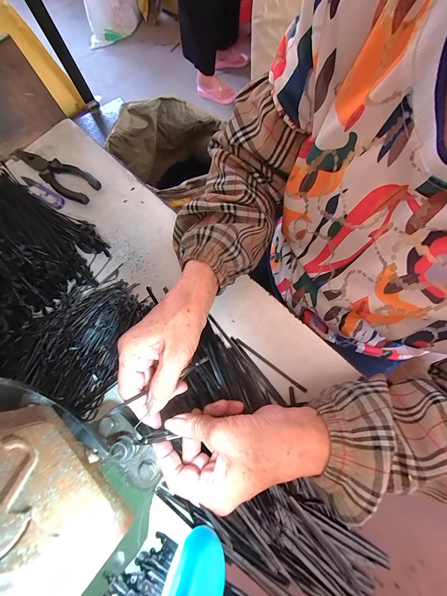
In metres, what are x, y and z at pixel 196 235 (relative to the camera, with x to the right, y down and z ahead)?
(-0.028, -0.064, 0.255)

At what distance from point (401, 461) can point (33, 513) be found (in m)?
0.23

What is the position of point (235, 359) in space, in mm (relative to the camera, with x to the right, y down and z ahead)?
(15, 74, 301)

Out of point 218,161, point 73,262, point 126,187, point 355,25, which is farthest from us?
point 126,187

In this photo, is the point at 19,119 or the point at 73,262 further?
the point at 19,119

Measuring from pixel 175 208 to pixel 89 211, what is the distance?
26.7 cm

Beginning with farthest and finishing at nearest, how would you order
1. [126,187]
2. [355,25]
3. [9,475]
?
[126,187]
[355,25]
[9,475]

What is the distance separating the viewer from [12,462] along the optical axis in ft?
0.36

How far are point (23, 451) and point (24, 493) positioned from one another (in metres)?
0.02

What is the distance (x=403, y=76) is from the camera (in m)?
0.15

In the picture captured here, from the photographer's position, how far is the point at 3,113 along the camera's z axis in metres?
0.39

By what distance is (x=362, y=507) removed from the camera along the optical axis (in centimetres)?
17.1

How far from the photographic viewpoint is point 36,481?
0.364 ft

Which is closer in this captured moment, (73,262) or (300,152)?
(300,152)

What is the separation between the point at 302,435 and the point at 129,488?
0.19 m

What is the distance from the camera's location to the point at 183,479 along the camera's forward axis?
0.21 meters

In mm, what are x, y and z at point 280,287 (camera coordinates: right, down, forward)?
(95, -18, 417)

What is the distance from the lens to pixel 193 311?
228mm

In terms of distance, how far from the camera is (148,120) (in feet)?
2.20

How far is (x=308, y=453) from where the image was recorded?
184 millimetres

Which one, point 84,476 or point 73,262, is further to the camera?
point 73,262

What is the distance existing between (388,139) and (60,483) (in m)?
0.29

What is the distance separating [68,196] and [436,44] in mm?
437
